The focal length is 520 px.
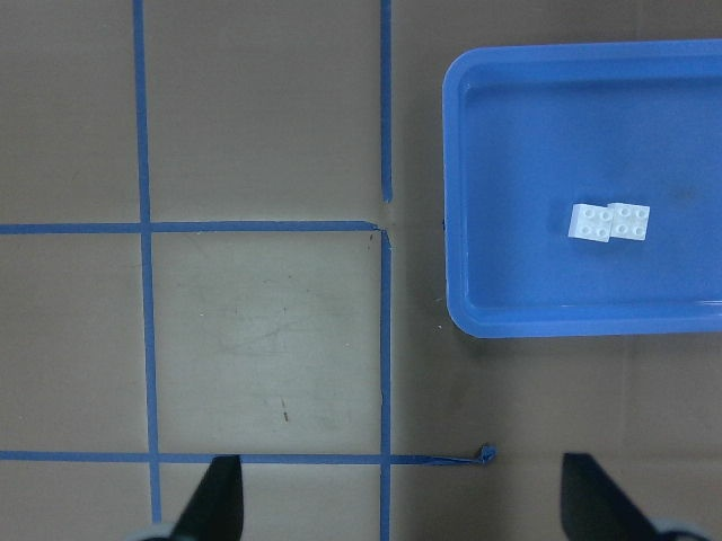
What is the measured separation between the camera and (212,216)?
1.712 feet

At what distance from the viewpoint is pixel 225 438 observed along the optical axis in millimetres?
540

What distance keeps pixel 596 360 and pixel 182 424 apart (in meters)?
0.425

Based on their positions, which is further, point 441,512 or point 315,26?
point 441,512

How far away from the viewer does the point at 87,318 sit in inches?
21.02

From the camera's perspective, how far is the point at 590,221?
1.610ft

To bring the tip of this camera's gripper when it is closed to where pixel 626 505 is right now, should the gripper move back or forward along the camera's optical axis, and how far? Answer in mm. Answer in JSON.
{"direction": "back", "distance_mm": 45}

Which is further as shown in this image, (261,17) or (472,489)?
(472,489)

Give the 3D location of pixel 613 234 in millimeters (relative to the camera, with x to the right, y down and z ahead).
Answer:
(233, -35, 490)

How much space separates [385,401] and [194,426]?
198 millimetres

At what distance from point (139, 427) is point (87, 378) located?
0.243ft

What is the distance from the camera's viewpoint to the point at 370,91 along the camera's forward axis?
0.507 meters

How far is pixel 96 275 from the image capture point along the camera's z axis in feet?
1.738

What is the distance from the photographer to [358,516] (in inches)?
21.37

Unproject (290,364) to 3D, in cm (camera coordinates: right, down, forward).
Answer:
(-7.5, 9.4, 53.2)

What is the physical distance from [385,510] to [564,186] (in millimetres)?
374

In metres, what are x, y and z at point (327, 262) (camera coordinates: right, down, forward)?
(-0.036, -0.011, 0.522)

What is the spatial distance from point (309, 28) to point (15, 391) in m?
0.477

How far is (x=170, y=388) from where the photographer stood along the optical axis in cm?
53.7

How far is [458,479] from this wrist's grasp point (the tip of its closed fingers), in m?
0.416

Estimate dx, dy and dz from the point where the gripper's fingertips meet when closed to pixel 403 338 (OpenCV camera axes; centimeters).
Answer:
(2.7, 0.9, 36.6)

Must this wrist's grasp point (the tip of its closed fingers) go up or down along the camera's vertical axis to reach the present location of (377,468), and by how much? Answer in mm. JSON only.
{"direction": "down", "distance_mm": 144}

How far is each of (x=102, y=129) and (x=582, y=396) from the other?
21.58 inches

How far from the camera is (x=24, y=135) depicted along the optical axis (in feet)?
1.707
